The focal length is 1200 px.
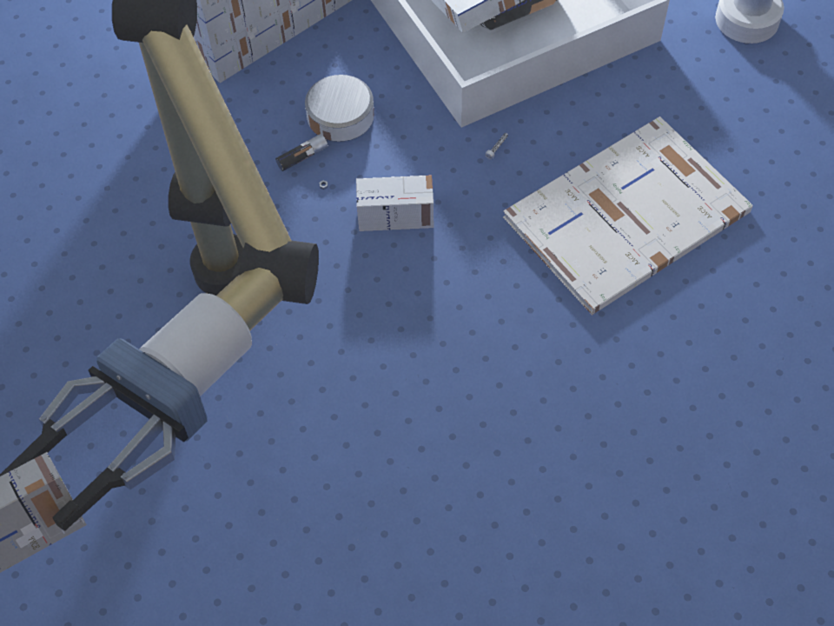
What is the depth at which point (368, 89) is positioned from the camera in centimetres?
150.0

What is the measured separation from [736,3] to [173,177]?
77.5 centimetres

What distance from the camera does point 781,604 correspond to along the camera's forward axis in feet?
3.926

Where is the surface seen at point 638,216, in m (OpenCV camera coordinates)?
(0.262, -0.115, 1.420)

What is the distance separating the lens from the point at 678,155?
1.464 metres

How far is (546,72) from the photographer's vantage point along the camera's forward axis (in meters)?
1.506

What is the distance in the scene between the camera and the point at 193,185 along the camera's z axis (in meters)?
1.227

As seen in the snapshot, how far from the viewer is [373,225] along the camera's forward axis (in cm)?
142.2

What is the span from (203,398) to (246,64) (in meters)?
0.481

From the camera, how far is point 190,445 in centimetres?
129.5

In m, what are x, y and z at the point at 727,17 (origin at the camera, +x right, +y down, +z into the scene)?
(0.402, -0.381, 1.552)

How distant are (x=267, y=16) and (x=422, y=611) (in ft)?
2.542

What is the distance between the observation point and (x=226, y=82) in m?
1.553

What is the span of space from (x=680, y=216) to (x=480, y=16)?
1.142 feet

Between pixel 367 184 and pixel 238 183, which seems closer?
pixel 238 183

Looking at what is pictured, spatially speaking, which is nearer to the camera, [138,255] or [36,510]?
[36,510]

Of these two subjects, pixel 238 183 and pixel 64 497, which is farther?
pixel 238 183
